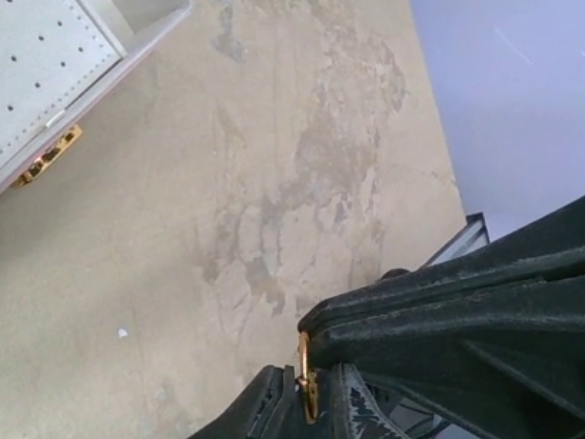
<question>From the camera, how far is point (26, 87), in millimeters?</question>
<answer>~248 mm.</answer>
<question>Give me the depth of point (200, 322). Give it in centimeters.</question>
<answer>~39.6 cm.</answer>
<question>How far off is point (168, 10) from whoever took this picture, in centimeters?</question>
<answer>~32.2 cm.</answer>
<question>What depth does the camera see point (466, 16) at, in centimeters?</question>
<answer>~72.6 cm.</answer>
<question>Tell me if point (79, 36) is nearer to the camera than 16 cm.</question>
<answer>Nope.</answer>
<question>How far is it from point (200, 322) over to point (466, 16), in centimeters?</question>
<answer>~52.0 cm.</answer>
